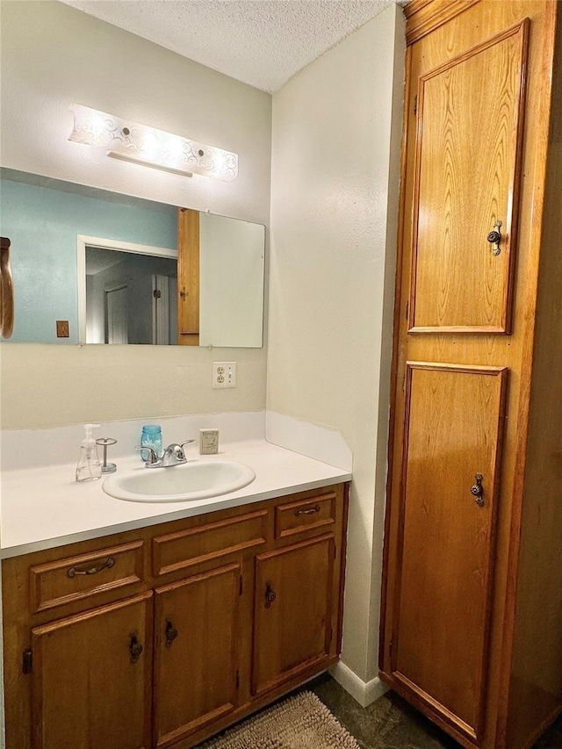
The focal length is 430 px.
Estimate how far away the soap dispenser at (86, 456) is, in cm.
144.1
